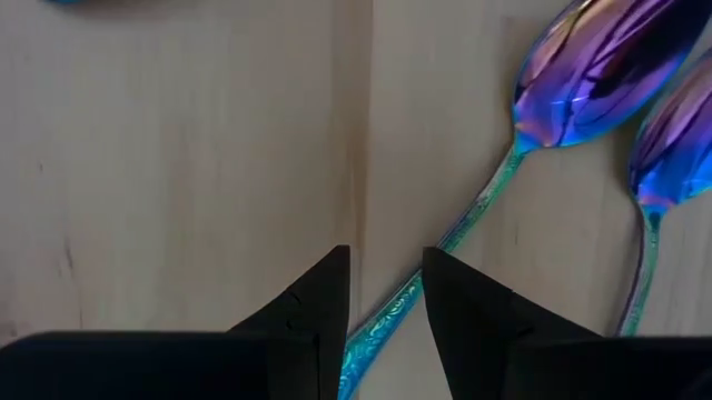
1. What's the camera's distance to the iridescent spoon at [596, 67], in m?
0.107 m
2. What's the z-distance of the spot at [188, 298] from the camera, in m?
0.130 m
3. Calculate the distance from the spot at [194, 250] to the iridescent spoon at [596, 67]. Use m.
0.144 m
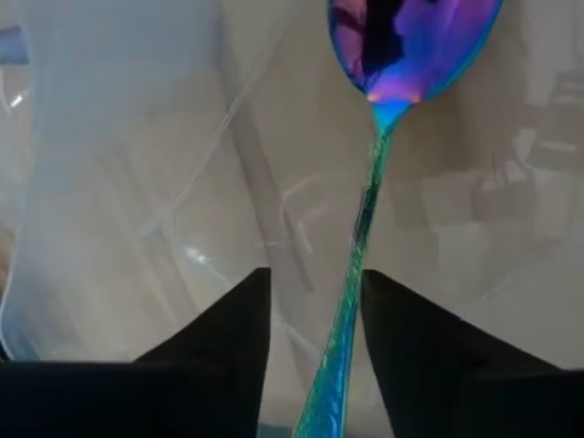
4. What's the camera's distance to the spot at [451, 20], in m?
0.089 m
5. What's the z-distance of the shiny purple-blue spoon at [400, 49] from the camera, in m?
0.094 m
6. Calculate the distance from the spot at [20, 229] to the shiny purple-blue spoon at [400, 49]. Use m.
0.222 m
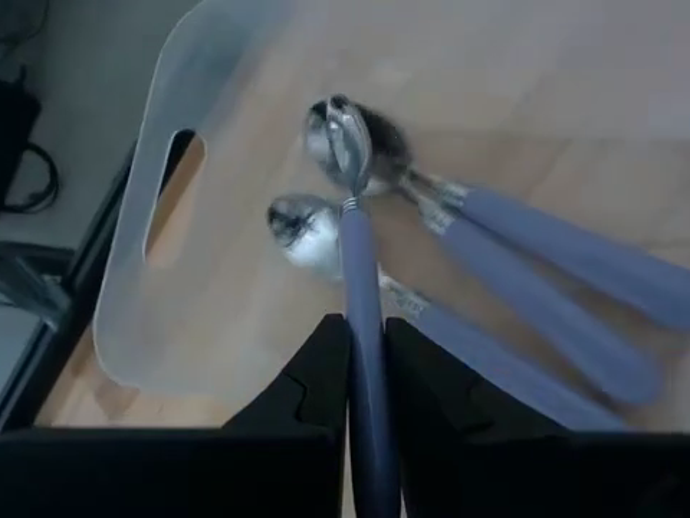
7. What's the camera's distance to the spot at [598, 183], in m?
0.166 m
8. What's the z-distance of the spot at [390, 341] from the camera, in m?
0.091 m
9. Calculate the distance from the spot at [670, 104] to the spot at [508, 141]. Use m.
0.052 m
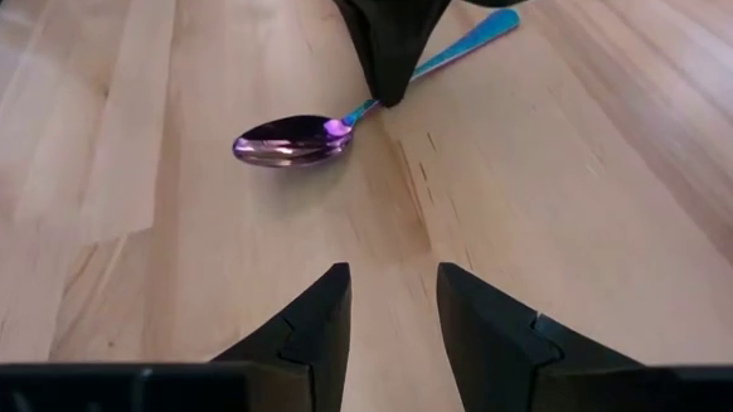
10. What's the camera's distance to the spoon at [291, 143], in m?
0.215 m
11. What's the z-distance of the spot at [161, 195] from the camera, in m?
0.240 m
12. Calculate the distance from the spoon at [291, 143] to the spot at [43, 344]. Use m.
0.158 m
